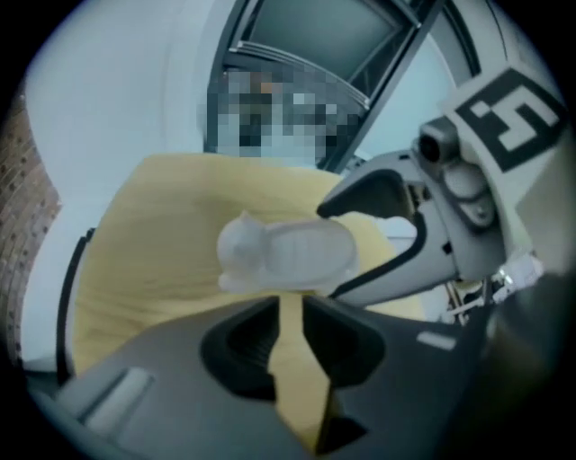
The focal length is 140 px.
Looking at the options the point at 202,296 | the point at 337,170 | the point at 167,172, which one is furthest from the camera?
the point at 337,170

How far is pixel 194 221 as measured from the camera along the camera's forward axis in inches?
6.87

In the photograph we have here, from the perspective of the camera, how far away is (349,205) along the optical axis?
132 millimetres

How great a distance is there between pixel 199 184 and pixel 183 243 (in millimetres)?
124

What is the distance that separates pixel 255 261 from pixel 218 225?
96mm

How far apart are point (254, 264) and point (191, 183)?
0.671 ft

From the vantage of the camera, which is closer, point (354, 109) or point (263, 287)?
point (263, 287)

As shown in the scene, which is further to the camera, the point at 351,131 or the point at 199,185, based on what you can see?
the point at 351,131

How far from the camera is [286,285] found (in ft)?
0.424

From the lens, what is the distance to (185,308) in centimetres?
11.1

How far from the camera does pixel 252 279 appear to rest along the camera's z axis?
0.133 metres

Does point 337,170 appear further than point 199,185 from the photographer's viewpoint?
Yes

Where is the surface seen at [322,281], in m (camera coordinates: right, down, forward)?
(0.033, 0.053, 0.129)

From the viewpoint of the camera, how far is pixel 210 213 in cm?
19.1

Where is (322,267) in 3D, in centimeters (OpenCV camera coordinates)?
(3.3, 3.8, 13.0)

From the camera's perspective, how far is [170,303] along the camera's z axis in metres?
0.106

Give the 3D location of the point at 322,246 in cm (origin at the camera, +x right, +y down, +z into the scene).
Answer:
(3.6, 1.9, 14.4)

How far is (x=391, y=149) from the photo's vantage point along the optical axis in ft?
3.116

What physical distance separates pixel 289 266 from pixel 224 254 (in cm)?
6.6

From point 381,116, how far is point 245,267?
1.284 m

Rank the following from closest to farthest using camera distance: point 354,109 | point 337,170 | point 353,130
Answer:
point 354,109
point 353,130
point 337,170

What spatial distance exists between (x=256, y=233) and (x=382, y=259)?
298 mm

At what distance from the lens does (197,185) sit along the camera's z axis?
0.214 metres
